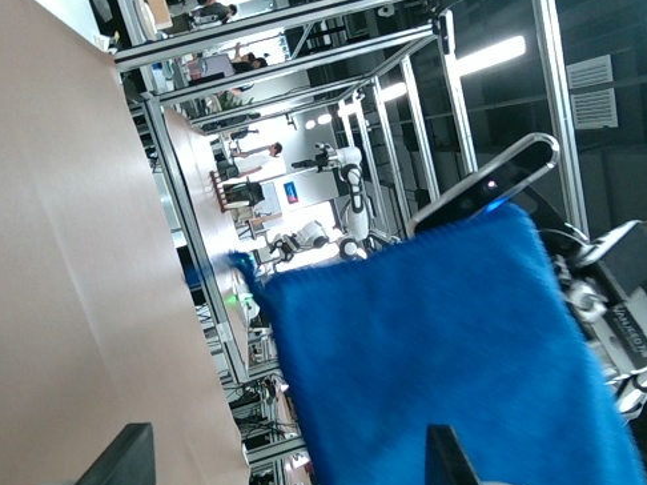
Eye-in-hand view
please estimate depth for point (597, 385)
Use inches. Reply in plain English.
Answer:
Measured from the camera, point (597, 385) is 7.7 inches away.
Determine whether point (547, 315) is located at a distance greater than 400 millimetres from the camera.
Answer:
nope
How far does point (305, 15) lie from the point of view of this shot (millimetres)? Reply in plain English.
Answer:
The estimated depth of point (305, 15) from the camera is 1311 millimetres.
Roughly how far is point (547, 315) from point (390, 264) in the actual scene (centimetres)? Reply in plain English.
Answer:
The 3D distance between point (547, 315) and point (390, 264) comes to 6.6 centimetres.
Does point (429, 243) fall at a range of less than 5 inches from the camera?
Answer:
nope
